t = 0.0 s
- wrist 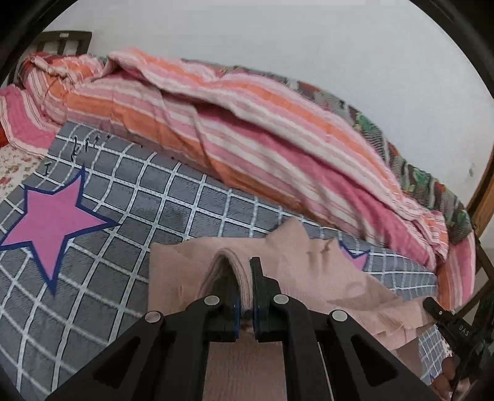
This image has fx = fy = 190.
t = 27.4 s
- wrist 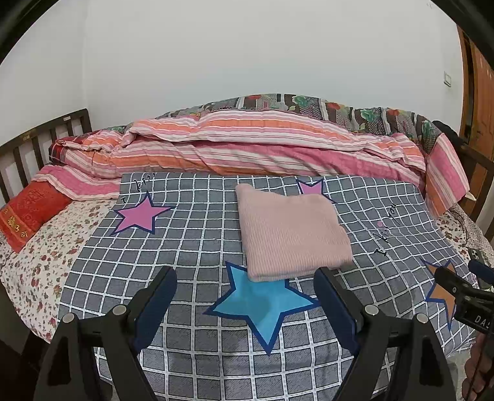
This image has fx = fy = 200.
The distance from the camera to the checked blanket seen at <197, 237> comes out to 16.0 in.
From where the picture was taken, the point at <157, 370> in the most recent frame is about 7.1 in away.
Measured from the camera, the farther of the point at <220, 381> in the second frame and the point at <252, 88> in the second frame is the point at <252, 88> in the second frame.
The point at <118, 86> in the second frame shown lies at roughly 30.1 in from the camera.
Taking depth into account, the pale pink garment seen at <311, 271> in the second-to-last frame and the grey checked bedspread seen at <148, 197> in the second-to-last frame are 9.7 in apart.
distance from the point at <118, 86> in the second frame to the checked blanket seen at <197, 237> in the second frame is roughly 38.0 in
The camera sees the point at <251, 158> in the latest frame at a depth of 22.8 in.
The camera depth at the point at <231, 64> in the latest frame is 26.4 in.
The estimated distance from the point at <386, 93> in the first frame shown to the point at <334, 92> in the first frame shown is 7.2 in.
